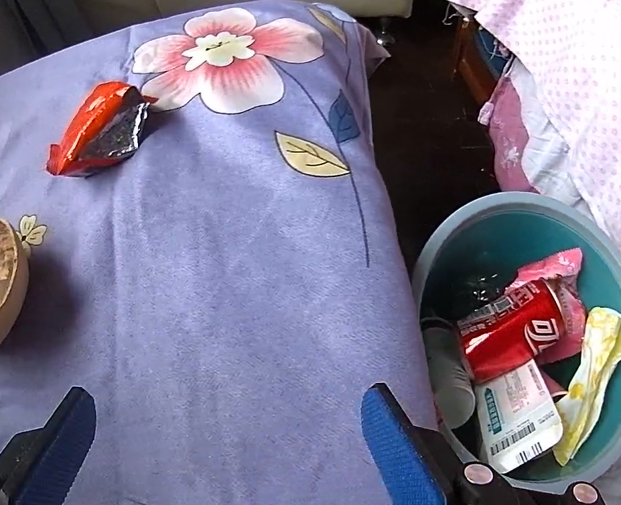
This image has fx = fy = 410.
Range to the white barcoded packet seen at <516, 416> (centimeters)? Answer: 25.6
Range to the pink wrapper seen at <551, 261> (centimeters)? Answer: 32.6
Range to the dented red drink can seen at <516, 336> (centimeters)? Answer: 29.5
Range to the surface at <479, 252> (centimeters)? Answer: 35.9
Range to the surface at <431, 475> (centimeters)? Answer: 7.5
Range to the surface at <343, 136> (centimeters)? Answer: 27.3
